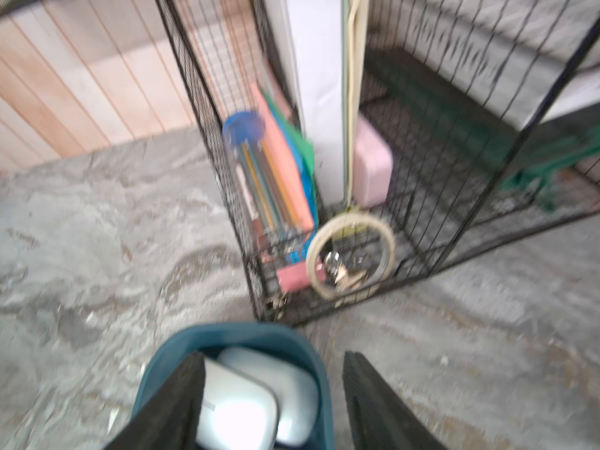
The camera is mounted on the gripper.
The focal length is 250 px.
The depth of point (385,391) is 75 millimeters.
From the viewpoint of this photo, point (362,184) is 299 millimeters away.
The range from the camera to point (204,341) is 245 millimeters.
